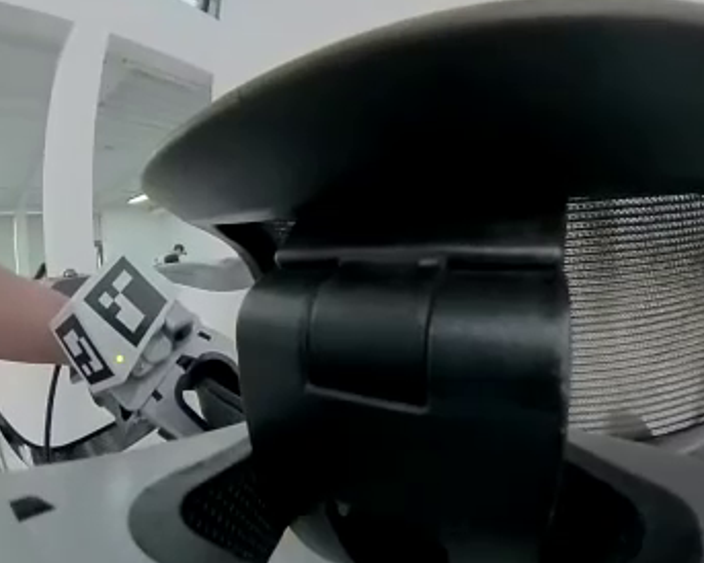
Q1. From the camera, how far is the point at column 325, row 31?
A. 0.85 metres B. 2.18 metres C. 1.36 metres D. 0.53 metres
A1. C. 1.36 metres

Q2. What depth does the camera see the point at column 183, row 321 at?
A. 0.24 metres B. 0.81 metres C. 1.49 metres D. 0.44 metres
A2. A. 0.24 metres

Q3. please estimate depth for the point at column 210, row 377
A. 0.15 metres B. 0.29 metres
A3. B. 0.29 metres

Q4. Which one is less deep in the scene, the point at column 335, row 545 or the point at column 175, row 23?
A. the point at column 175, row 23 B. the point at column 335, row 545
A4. B. the point at column 335, row 545

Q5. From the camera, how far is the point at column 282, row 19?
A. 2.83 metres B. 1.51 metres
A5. B. 1.51 metres

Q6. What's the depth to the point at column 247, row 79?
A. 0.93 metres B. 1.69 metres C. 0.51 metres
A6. B. 1.69 metres

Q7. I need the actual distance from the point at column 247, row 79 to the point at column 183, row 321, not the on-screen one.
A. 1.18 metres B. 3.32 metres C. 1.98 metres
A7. C. 1.98 metres

